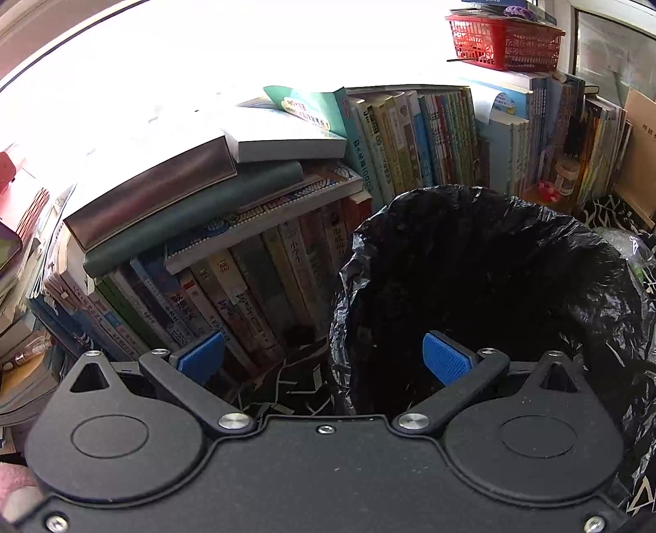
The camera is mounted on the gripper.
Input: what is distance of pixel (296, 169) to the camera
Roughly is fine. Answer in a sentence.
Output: The distance from the camera to pixel (296, 169) comes out to 25 cm.
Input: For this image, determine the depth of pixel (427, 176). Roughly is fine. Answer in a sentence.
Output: From where the picture was taken, pixel (427, 176) is about 39 cm away.
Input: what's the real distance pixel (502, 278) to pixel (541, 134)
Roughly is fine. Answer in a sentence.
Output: Pixel (502, 278) and pixel (541, 134) are 33 cm apart.
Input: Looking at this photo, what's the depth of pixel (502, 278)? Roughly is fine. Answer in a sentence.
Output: From the viewpoint of this photo, pixel (502, 278) is 29 cm away.
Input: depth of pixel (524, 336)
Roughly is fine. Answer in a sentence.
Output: The distance between the lens and pixel (524, 336) is 29 cm.
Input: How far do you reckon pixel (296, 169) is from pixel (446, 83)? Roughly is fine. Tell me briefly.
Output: Straight-line distance, pixel (296, 169) to pixel (446, 83): 25 cm.
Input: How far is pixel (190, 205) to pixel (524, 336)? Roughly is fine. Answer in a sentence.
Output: The distance of pixel (190, 205) from pixel (524, 336) is about 37 cm.
